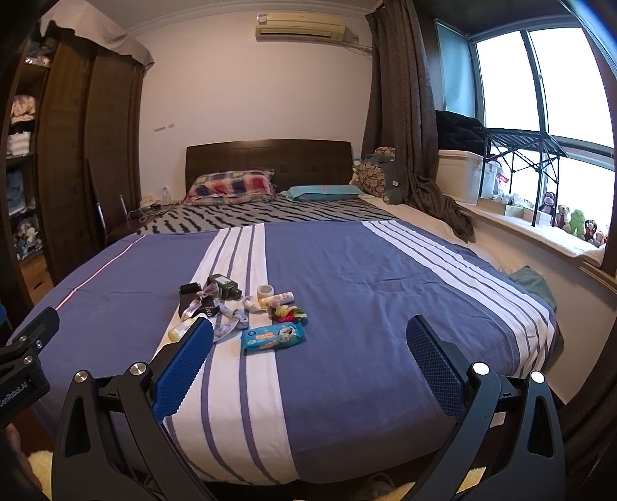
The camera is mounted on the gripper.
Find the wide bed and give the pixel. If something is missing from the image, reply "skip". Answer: (x=347, y=308)
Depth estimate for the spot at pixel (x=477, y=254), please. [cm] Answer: about 77.7 cm
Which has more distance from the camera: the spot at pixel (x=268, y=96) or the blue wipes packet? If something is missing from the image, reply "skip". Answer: the spot at pixel (x=268, y=96)
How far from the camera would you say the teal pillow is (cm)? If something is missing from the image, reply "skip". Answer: about 168.6 cm
